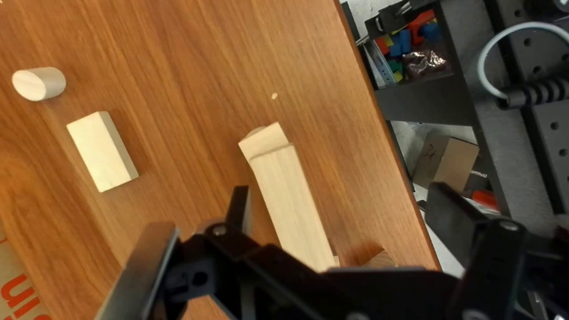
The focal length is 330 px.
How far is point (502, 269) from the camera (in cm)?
8.8
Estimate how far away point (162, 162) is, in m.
0.278
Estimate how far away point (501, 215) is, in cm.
32.5
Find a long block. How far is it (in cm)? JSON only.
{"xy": [293, 208], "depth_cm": 20.9}
